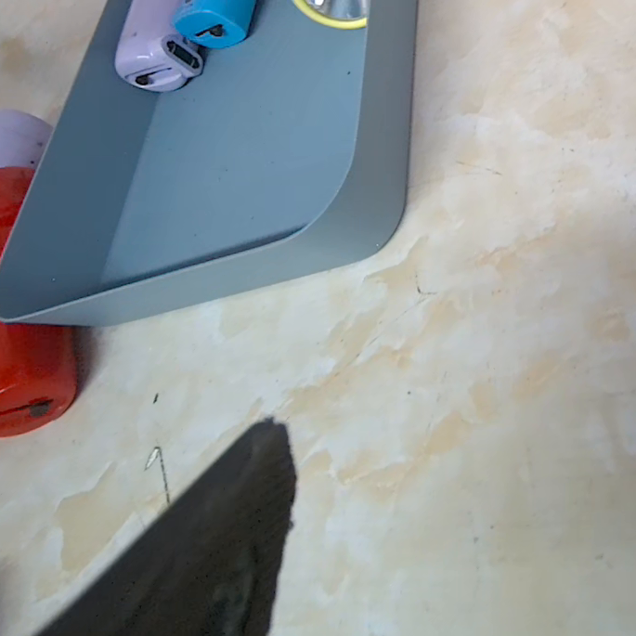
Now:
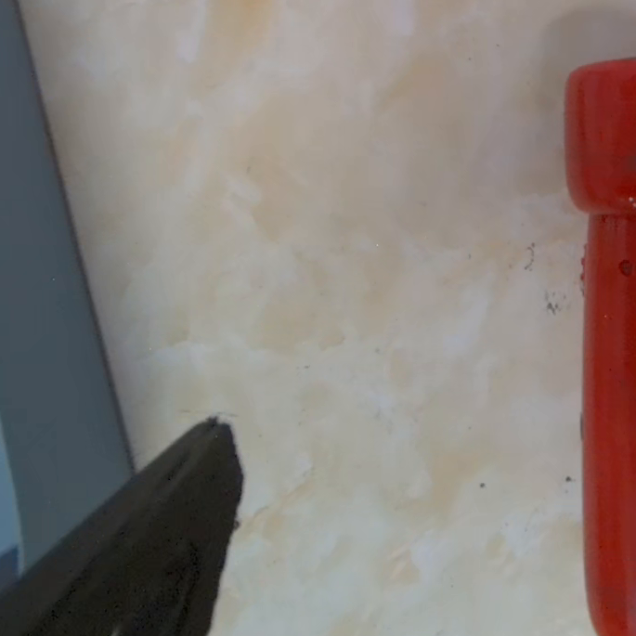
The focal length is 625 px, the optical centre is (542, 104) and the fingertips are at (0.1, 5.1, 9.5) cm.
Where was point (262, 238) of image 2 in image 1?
[561, 53]
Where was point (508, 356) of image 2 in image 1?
out of view
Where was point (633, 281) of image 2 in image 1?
out of view
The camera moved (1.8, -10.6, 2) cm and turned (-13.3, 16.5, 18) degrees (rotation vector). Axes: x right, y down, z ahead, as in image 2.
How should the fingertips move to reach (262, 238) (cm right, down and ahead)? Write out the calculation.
In image 1: (561, 53)
Lens distortion: small
Corrected for the turn = (561, 53) rotated by (13.3, -16.5, -18) degrees = (333, -76)
Parallax in y = -76 - 238 = -314 px
Pixels from centre = -76 - 104 = -180 px
Depth = (focal length * move down - pixels from centre * move ahead) / parallax = (625 * (-10.6) - (-180) * 2) / (-314) = (-6625 - (-360)) / (-314) = -6265 / (-314) = 20.0 cm
Right of the camera: about -8.9 cm
Down from the camera: about 4.0 cm
Offset = (right, down, depth) - fingertips = (-8.9, 4.0, 20.0) - (0.1, 5.1, 9.5) = (-9.0, -1.1, 10.5) cm
Is that point where the fingertips would close? no
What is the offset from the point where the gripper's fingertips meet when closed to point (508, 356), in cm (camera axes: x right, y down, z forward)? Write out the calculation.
In image 1: out of view, so can't triangulate
Estimated depth: about 18.1 cm
Right of the camera: about -1.0 cm
Down from the camera: about 6.8 cm
Offset = (right, down, depth) - fingertips = (-1.0, 6.8, 18.1) - (0.1, 5.1, 9.5) = (-1.1, 1.7, 8.6) cm
Is that point where the fingertips would close? no
